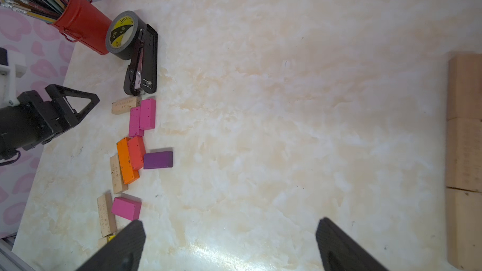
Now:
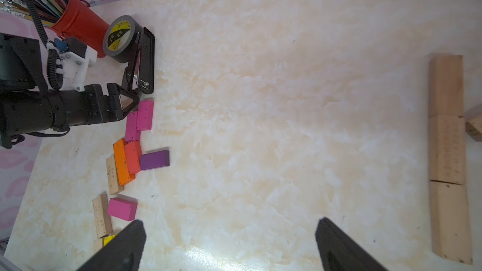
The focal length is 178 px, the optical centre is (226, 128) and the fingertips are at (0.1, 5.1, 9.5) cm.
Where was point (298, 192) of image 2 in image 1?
[305, 195]
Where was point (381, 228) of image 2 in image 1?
[392, 236]
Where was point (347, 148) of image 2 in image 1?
[358, 152]
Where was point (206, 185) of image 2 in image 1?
[211, 186]
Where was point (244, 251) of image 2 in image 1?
[249, 254]
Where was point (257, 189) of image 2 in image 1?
[263, 192]
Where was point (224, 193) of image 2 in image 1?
[228, 195]
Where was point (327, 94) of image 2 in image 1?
[338, 95]
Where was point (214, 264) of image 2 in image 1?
[219, 266]
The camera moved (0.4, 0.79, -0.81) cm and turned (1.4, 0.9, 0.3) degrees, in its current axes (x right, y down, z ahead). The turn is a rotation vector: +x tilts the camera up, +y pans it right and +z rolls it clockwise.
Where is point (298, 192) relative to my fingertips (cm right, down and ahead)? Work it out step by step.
Same point in image 1: (305, 195)
Lens distortion: small
Without the rotation = (305, 195) rotated by (-1.4, -0.9, -0.3) degrees = (303, 199)
Parallax in y = 199 − 192 = 7 px, too small to triangulate
Depth by eye ≈ 26.4 cm
Right of the camera ≈ 10.6 cm
Down from the camera ≈ 8.9 cm
From the fingertips = (right, down, depth) − fingertips = (10.6, 8.9, 26.4) − (0.1, 5.1, 9.5) = (10.5, 3.8, 16.9) cm
Would closing now pinch that exact spot? no
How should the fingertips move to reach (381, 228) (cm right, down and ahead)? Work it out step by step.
Same point in image 1: (392, 236)
Lens distortion: small, but non-square pixels can throw off triangulation
Depth by eye ≈ 22.5 cm
Right of the camera ≈ 19.6 cm
Down from the camera ≈ 11.9 cm
From the fingertips = (right, down, depth) − fingertips = (19.6, 11.9, 22.5) − (0.1, 5.1, 9.5) = (19.5, 6.8, 13.0) cm
Would closing now pinch that exact spot? no
